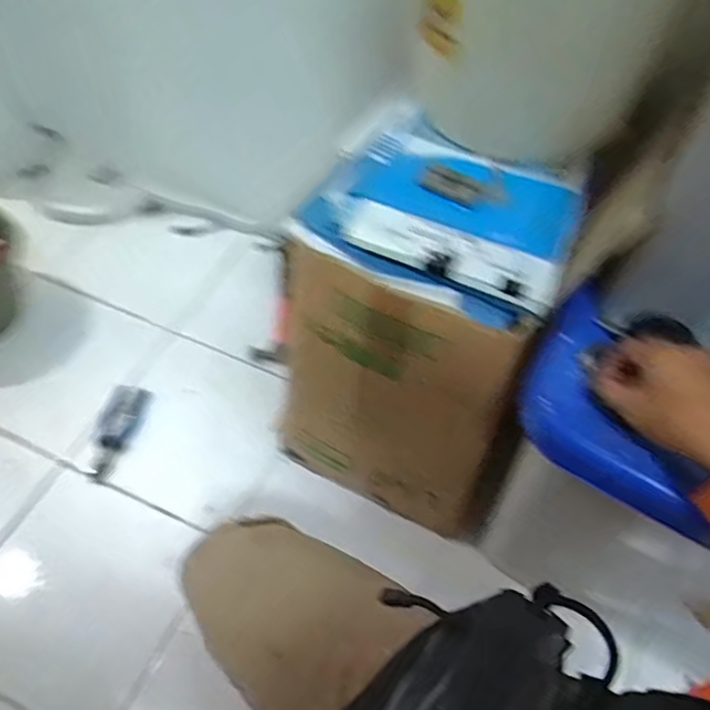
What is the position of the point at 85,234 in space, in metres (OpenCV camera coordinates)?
(-0.578, -0.257, 1.352)

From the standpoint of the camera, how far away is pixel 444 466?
81.1 centimetres

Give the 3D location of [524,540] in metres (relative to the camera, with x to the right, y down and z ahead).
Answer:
(0.240, 0.264, 0.896)

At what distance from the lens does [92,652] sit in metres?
0.855

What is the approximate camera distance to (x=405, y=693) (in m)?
0.317

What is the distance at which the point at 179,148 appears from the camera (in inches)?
52.37

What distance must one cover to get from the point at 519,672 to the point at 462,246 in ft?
1.362

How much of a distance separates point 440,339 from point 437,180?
166 mm

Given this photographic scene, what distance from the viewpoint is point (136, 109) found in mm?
1317

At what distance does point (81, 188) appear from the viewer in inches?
54.11

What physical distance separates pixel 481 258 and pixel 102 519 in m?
0.699

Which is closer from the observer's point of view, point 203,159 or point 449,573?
point 449,573

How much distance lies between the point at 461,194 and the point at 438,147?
76 mm

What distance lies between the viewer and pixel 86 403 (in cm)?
107.1

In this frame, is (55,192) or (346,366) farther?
(55,192)

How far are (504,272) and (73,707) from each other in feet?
2.503

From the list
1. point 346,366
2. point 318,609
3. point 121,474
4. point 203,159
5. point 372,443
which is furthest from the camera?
point 203,159

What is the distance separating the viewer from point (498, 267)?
613 millimetres

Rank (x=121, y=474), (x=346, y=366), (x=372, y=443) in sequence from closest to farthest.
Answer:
(x=346, y=366) < (x=372, y=443) < (x=121, y=474)

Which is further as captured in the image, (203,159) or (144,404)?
(203,159)

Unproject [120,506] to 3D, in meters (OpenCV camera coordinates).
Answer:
(-0.361, 0.232, 0.971)

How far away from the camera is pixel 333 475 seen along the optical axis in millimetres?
976

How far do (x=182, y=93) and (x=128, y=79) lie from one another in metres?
0.186
